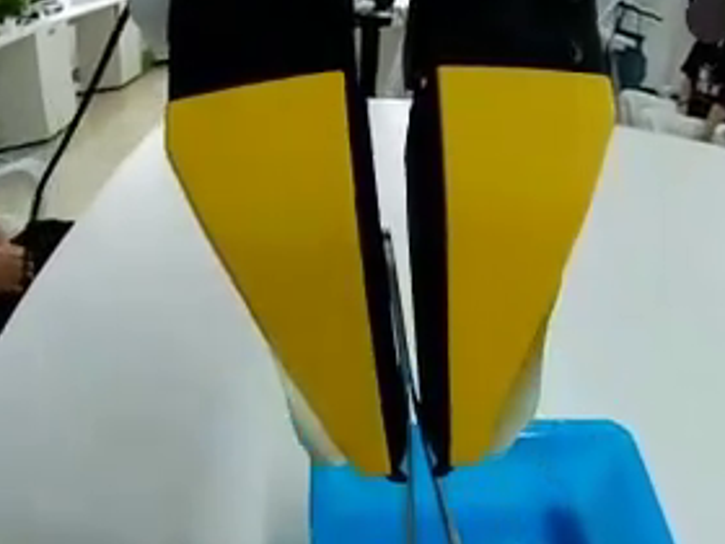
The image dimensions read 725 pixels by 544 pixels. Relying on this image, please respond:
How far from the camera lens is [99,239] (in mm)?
407

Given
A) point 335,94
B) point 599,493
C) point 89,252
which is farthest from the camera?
point 89,252

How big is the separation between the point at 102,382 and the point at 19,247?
642 mm

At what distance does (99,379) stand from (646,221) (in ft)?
1.499

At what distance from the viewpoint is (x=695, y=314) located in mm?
339

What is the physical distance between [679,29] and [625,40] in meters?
0.640

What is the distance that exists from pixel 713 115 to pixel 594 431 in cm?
197.7

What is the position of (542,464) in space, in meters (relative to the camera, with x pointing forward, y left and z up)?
(0.196, -0.070, -0.075)

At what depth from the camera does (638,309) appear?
341 mm

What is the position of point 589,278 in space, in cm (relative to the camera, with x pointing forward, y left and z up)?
(36.8, -16.1, -0.1)

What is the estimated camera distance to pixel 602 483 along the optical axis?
7.41 inches

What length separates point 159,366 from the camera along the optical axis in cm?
28.8

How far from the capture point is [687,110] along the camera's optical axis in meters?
1.834

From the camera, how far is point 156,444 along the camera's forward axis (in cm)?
24.2

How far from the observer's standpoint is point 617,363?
0.967ft

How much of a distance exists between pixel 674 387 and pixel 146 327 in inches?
12.55

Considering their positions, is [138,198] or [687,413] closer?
[687,413]

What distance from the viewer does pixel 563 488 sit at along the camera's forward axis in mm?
203

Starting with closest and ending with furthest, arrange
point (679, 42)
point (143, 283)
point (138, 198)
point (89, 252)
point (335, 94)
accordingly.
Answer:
point (335, 94) < point (143, 283) < point (89, 252) < point (138, 198) < point (679, 42)

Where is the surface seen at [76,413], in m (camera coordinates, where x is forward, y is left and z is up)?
(0.256, 0.155, -0.067)

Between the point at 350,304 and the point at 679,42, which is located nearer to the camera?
the point at 350,304

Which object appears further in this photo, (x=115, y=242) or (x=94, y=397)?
(x=115, y=242)

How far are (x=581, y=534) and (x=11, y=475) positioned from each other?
0.895 feet
